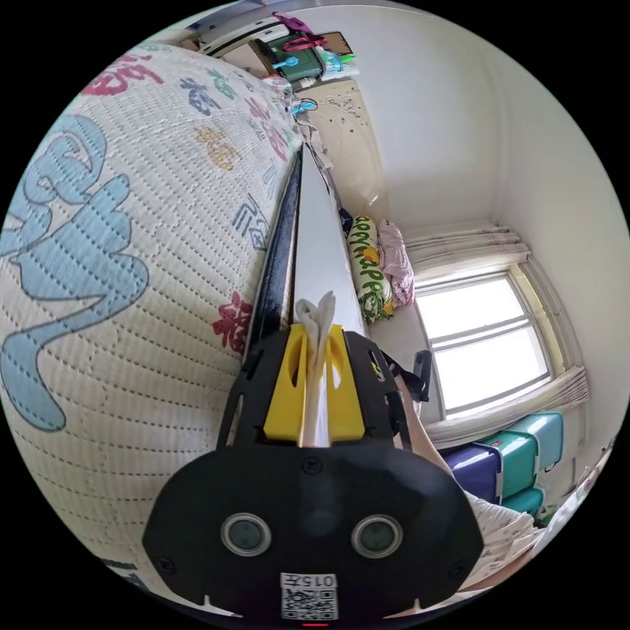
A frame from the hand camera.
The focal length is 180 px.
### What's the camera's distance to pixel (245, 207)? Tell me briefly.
It's 0.24 metres away.

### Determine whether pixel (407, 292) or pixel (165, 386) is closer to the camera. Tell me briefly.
Pixel (165, 386) is closer to the camera.

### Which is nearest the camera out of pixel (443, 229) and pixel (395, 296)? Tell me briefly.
Pretty sure it's pixel (395, 296).

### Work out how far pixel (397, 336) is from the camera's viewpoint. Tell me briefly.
About 2.37 metres.

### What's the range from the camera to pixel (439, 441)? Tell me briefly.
1.41 metres or so.

